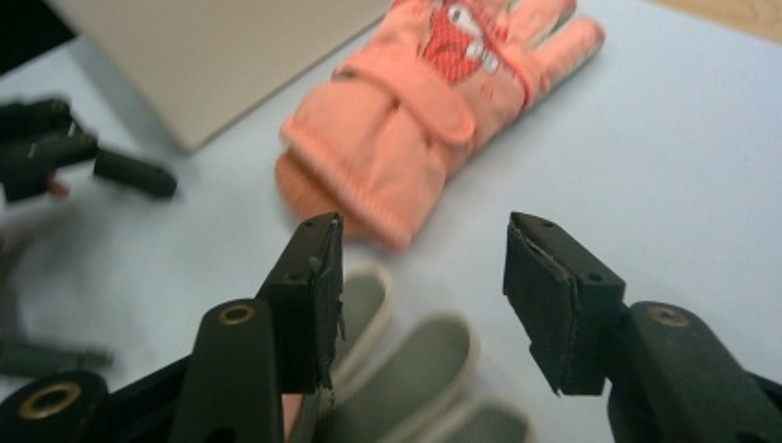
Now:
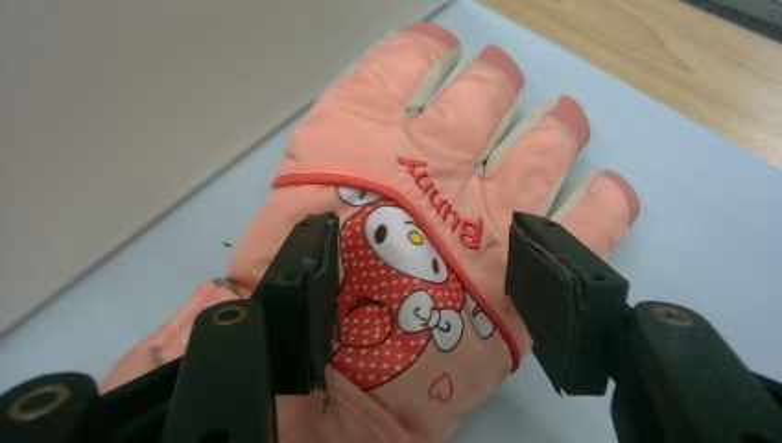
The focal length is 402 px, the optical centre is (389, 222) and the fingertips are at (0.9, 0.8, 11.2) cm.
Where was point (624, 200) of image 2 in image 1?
[593, 33]
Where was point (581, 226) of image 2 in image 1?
[556, 43]
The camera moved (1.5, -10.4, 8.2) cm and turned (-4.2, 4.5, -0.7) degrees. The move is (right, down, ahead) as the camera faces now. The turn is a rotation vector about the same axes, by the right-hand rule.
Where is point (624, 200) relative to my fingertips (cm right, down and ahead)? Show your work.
Match in image 1: (593, 33)
Lens distortion: small
Without the rotation = (593, 33) rotated by (4.2, -4.5, 0.7) degrees = (564, 6)
Disparity in y = 6 - 200 = -194 px
Pixels from centre = 6 - 222 = -216 px
Depth = (focal length × move down - pixels from centre × move ahead) / disparity = (402 × (-10.4) - (-216) × 8.2) / (-194) = (-4180.8 - (-1771.2)) / (-194) = -2409.6 / (-194) = 12.4 cm
Right of the camera = (x - centre x) × depth / focal length = (624 - 389) × 12.4 / 402 = 7.2 cm
Down from the camera = (y - centre y) × depth / focal length = (200 - 222) × 12.4 / 402 = -0.7 cm
From the fingertips = (right, down, depth) - fingertips = (7.2, -0.7, 12.4) - (0.9, 0.8, 11.2) = (6.3, -1.5, 1.2) cm
Would closing now pinch that exact spot? no
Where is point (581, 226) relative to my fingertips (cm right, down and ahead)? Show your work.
Match in image 1: (556, 43)
Lens distortion: small
Without the rotation = (556, 43) rotated by (4.2, -4.5, 0.7) degrees = (528, 14)
Disparity in y = 14 - 226 = -212 px
Pixels from centre = 14 - 222 = -208 px
Depth = (focal length × move down - pixels from centre × move ahead) / disparity = (402 × (-10.4) - (-208) × 8.2) / (-212) = (-4180.8 - (-1705.6)) / (-212) = -2475.2 / (-212) = 11.7 cm
Right of the camera = (x - centre x) × depth / focal length = (581 - 389) × 11.7 / 402 = 5.6 cm
Down from the camera = (y - centre y) × depth / focal length = (226 - 222) × 11.7 / 402 = 0.1 cm
From the fingertips = (right, down, depth) - fingertips = (5.6, 0.1, 11.7) - (0.9, 0.8, 11.2) = (4.7, -0.7, 0.5) cm
Would closing now pinch that exact spot? maybe
